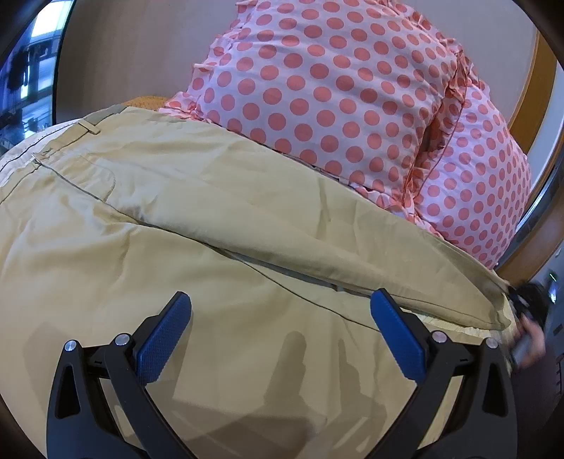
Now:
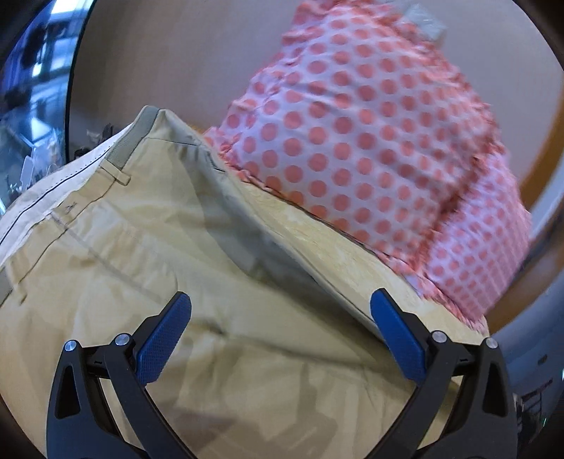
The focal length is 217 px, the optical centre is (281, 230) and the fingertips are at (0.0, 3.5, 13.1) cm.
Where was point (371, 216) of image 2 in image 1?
[339, 144]
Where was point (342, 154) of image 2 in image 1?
[296, 86]
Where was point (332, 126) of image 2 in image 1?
[282, 63]
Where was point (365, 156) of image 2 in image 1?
[320, 85]
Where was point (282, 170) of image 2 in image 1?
[240, 110]
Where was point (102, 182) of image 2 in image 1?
[77, 132]
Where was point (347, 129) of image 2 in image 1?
[297, 63]
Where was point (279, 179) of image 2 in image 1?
[238, 119]
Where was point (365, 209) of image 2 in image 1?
[331, 137]
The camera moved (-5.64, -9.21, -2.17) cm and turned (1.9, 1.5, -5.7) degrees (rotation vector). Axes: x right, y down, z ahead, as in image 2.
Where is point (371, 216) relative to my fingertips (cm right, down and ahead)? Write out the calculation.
Same point in image 1: (339, 144)
Lens distortion: too large to triangulate
Depth by eye ≈ 34.3 cm
Right of the camera ≈ 15.1 cm
Down from the camera ≈ -2.4 cm
Offset = (right, down, depth) - fingertips = (15.1, -2.4, 34.3) - (0.0, 3.5, 13.1) = (15.1, -5.9, 21.2) cm
Between the fingers? no
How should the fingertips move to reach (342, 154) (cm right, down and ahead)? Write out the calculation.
Same point in image 1: (296, 86)
Lens distortion: too large to triangulate
Depth by eye ≈ 30.7 cm
Right of the camera ≈ 9.2 cm
Down from the camera ≈ -11.7 cm
Offset = (right, down, depth) - fingertips = (9.2, -11.7, 30.7) - (0.0, 3.5, 13.1) = (9.2, -15.2, 17.6) cm
Between the fingers? no
